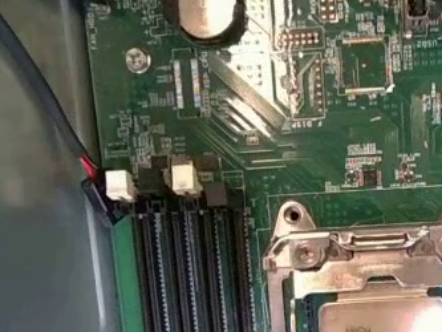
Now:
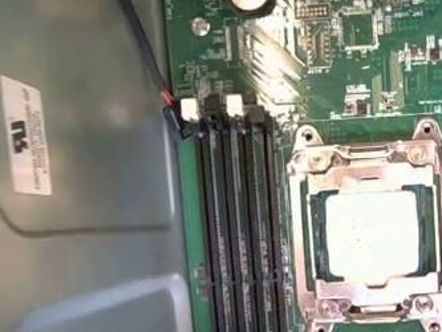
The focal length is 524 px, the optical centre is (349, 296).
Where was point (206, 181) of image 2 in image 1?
[149, 279]
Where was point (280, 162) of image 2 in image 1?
[255, 252]
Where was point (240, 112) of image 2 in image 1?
[193, 189]
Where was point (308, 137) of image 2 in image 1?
[294, 217]
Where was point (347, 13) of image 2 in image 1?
[348, 42]
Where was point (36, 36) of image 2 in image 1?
out of view
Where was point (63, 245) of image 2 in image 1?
out of view
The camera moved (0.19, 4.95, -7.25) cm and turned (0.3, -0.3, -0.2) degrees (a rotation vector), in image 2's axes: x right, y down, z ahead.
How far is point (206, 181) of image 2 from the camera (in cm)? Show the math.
Match in image 1: (149, 279)
Lens distortion: small
Without the rotation = (149, 279) rotated by (-0.3, 0.3, 0.2) degrees = (152, 281)
Shift in y = 281 - 181 = 100 px
Pixels from centre = 281 - 296 = -15 px
Depth = (focal length * move down - pixels from centre * move ahead) / shift = (524 * 4.95 - (-15) * (-7.25)) / 100 = (2593.8 - 108.75) / 100 = 2485.05 / 100 = 24.9 cm
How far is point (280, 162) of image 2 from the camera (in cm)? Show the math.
Match in image 1: (255, 252)
Lens distortion: small
Without the rotation = (255, 252) rotated by (-0.3, 0.3, 0.2) degrees = (258, 254)
Shift in y = 254 - 162 = 92 px
Pixels from centre = 254 - 296 = -42 px
Depth = (focal length * move down - pixels from centre * move ahead) / shift = (524 * 4.95 - (-42) * (-7.25)) / 92 = (2593.8 - 304.5) / 92 = 2289.3 / 92 = 24.9 cm
